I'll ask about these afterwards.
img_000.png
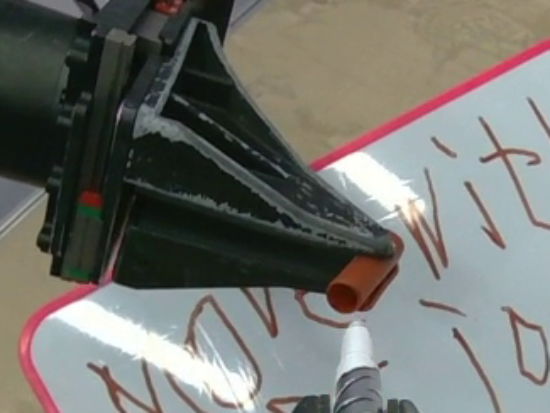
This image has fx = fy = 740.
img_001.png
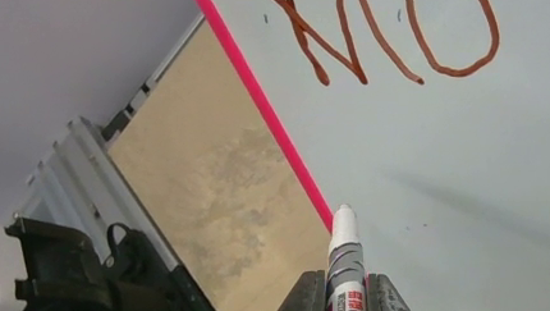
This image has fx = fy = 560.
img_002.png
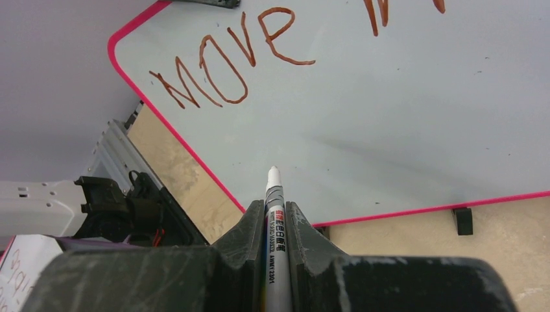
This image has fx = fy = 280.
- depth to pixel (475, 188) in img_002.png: 258 mm.
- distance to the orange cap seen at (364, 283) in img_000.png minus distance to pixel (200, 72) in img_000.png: -51 mm.
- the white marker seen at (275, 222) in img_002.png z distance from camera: 108 mm.
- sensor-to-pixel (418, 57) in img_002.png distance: 191 mm.
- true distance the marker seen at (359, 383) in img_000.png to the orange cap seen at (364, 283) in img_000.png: 77 mm.
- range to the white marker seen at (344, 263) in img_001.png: 138 mm.
